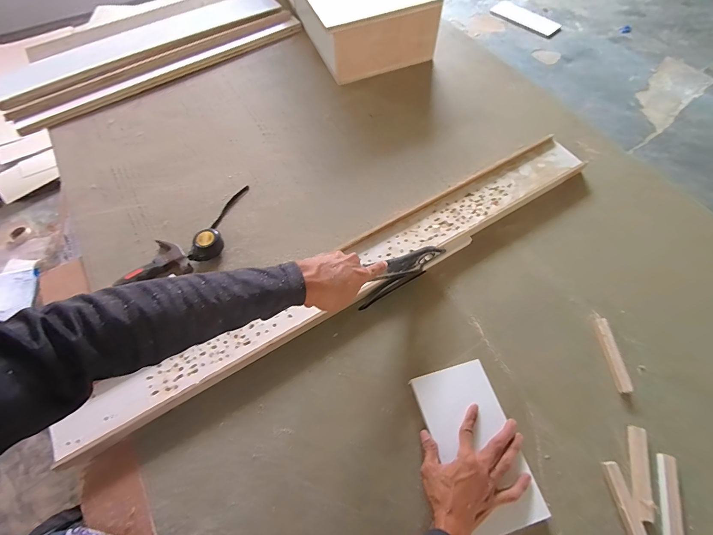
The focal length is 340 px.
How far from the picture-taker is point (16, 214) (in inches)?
67.29

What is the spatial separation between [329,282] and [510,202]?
0.524 m

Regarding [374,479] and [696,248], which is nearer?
[374,479]

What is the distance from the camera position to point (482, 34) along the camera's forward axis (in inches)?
88.28

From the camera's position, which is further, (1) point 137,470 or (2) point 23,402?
(1) point 137,470

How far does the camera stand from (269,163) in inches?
32.70

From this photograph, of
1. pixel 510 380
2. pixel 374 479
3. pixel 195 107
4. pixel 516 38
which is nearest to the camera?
pixel 374 479

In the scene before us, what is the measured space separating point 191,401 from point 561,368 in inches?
25.70

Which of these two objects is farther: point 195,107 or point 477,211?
point 195,107

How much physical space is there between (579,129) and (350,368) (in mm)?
819

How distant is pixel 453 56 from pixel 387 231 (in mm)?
663

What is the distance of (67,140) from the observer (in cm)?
89.1

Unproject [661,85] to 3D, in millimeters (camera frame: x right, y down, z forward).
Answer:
(1772, -1059, 1972)

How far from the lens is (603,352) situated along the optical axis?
1.960 feet

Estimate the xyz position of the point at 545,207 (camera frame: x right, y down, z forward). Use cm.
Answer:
(41.7, -13.3, 74.9)

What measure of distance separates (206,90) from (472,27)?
209.8 centimetres

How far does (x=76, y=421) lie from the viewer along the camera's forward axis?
0.552 m

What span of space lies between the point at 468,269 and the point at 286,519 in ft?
1.755

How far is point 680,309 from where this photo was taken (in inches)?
24.94

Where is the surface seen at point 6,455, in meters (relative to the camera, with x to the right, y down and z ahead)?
(-1.219, 0.656, 1.183)

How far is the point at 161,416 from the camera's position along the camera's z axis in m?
0.579

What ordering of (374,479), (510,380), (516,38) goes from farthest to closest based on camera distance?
(516,38)
(510,380)
(374,479)

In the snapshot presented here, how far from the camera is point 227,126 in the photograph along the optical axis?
34.80 inches
